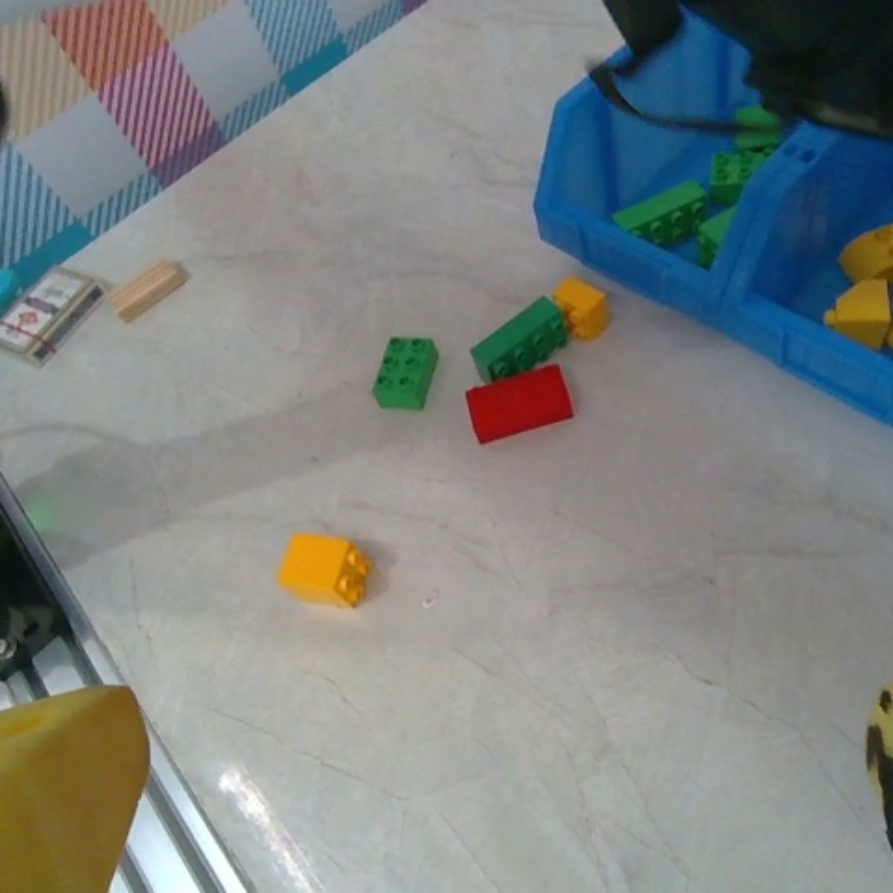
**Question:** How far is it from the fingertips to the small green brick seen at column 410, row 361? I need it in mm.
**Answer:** roughly 421 mm

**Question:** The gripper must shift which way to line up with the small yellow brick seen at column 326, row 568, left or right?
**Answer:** left

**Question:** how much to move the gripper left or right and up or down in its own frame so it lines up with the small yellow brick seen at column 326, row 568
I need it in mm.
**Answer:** left: 98 mm / down: 173 mm

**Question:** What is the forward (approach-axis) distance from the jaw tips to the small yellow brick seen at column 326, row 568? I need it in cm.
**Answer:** roughly 27.6 cm

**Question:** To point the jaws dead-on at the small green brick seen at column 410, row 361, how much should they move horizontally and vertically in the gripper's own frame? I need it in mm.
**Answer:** left: 60 mm / down: 95 mm

